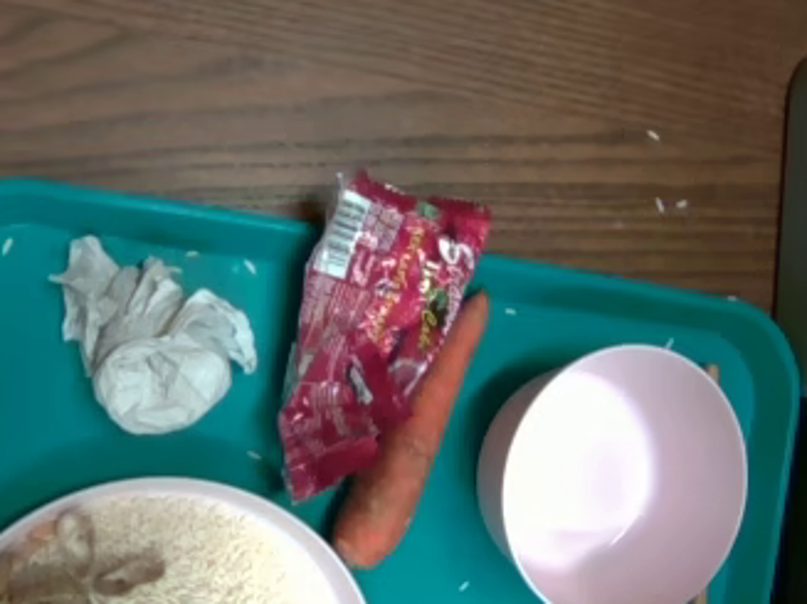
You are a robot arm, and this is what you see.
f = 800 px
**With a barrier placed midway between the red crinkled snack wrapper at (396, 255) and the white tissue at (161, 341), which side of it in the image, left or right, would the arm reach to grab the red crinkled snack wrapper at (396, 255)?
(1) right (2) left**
(1) right

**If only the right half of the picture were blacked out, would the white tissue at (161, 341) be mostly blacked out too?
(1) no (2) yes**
(1) no

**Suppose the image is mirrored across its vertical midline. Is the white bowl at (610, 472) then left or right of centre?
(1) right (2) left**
(2) left

